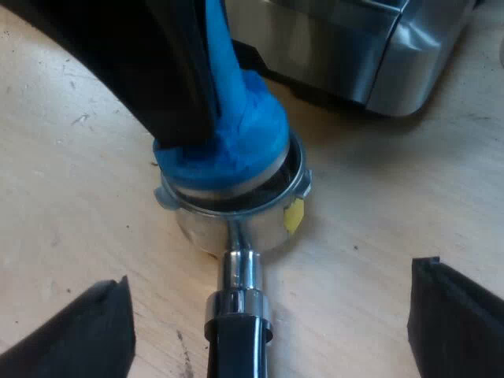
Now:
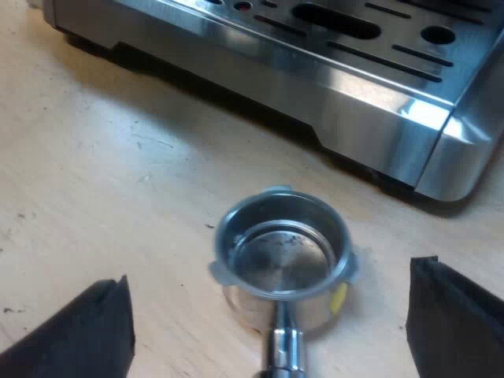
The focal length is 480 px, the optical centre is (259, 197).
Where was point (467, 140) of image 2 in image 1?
[415, 47]
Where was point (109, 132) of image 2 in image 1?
[39, 74]
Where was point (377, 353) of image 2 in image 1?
[335, 273]
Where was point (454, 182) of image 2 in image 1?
[405, 94]
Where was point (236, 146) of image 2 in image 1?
hidden
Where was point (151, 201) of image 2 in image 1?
[90, 142]
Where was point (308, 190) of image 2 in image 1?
hidden
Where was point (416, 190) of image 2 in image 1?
[367, 107]
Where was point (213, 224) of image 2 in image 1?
hidden
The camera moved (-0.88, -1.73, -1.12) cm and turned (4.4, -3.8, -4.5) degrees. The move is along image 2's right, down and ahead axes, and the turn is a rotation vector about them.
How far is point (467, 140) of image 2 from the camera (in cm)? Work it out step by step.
Match in image 1: (415, 47)
Lens distortion: small
Without the rotation = (415, 47) rotated by (-4.4, 3.8, 4.5) degrees = (458, 97)
Parallax in y = 97 - 140 = -43 px
Pixels from centre = 97 - 197 = -100 px
Depth = (focal length * move down - pixels from centre * move ahead) / parallax = (480 * (-1.73) - (-100) * (-1.12)) / (-43) = (-830.4 - 112) / (-43) = -942.4 / (-43) = 21.9 cm
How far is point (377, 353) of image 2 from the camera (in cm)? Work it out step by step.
Match in image 1: (335, 273)
Lens distortion: small
Without the rotation = (335, 273) rotated by (-4.4, 3.8, 4.5) degrees = (362, 320)
Parallax in y = 320 - 353 = -33 px
Pixels from centre = 320 - 197 = 123 px
Depth = (focal length * move down - pixels from centre * move ahead) / parallax = (480 * (-1.73) - 123 * (-1.12)) / (-33) = (-830.4 - (-137.76)) / (-33) = -692.64 / (-33) = 21.0 cm
